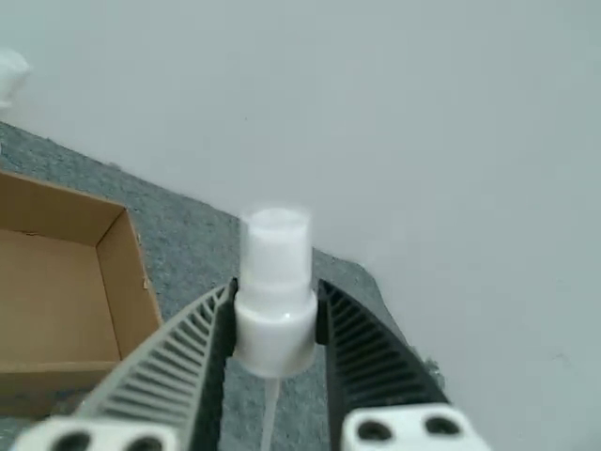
How far is it from the spot at pixel (578, 385) over to the spot at pixel (433, 313)? Reply in plain English. The actual distance between the spot at pixel (578, 385) and the spot at pixel (433, 313) is close to 24.5 cm.
I need to know which of the spot at pixel (433, 313) and the spot at pixel (543, 317) is farther from the camera. Reply in plain English. Given the spot at pixel (433, 313) and the spot at pixel (543, 317), the farther one from the lens is the spot at pixel (433, 313).
distance from camera to the spot at pixel (578, 385)? Reply in plain English. Along the camera's viewing axis, the spot at pixel (578, 385) is 60.9 cm out.
I'd like the distance from the camera to the spot at pixel (431, 421). Reply in plain English. The spot at pixel (431, 421) sits 7.6 cm from the camera.
Check which of the spot at pixel (538, 287) and the spot at pixel (280, 255) is farther from the camera. Reply in plain English. Depth comparison of the spot at pixel (538, 287) and the spot at pixel (280, 255): the farther is the spot at pixel (538, 287).
I'd like the distance from the camera to the spot at pixel (562, 426). Reply in plain English. The distance between the camera and the spot at pixel (562, 426) comes out to 60.0 cm.
